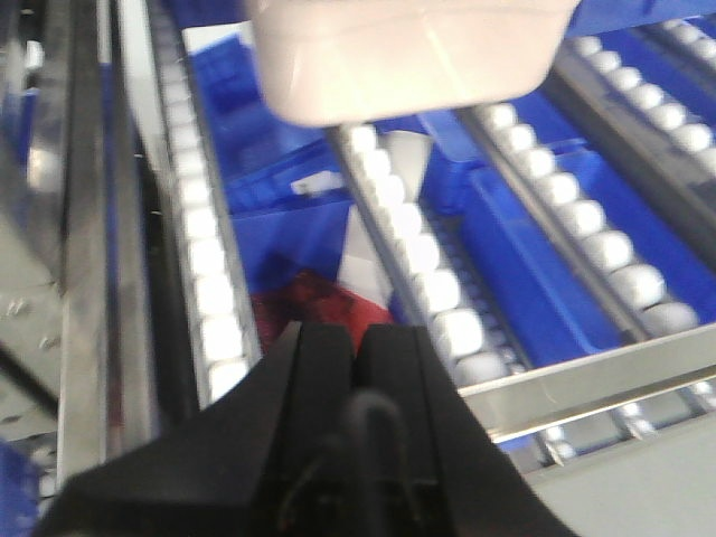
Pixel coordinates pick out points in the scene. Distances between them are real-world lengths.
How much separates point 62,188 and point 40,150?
5.3cm

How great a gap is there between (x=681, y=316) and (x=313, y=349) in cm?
33.9

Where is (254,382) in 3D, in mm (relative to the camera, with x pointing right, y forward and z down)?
(-15, 94, 23)

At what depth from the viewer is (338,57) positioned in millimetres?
430

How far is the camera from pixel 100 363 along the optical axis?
0.309 m

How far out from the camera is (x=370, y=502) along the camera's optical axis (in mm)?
69

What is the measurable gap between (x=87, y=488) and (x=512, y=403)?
0.944ft

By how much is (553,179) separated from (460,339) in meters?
0.192

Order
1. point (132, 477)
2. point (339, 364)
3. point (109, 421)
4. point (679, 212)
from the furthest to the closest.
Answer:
1. point (679, 212)
2. point (109, 421)
3. point (339, 364)
4. point (132, 477)

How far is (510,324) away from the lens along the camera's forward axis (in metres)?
0.986

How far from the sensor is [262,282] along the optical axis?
107.5 cm

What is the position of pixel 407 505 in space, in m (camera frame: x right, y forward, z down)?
(0.008, 0.072, 0.034)

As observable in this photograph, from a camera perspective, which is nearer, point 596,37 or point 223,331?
point 223,331

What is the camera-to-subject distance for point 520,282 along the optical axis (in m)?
0.977

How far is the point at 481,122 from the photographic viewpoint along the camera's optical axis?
0.523 metres

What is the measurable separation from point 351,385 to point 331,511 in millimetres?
28

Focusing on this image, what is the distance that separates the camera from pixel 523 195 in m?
0.477

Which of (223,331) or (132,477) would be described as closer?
(132,477)

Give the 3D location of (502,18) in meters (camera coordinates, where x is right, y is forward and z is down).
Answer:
(0.129, 0.451, -0.183)

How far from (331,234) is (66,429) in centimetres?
76.2

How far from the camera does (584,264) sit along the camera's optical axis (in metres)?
0.416

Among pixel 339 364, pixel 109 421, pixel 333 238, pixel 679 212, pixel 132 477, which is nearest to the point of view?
pixel 132 477

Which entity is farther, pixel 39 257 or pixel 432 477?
pixel 39 257
